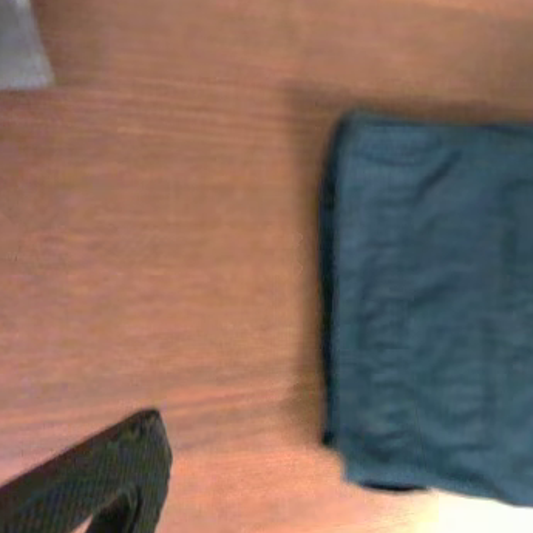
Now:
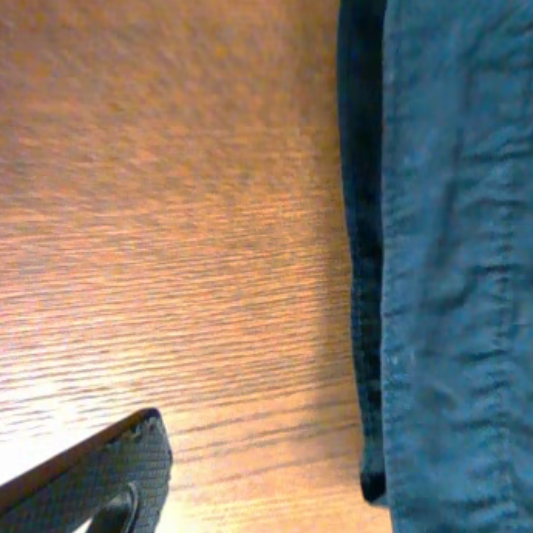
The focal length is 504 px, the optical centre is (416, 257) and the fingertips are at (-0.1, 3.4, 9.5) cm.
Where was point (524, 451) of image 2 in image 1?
[414, 405]
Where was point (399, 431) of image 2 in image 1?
[344, 391]
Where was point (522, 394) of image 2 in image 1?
[411, 371]
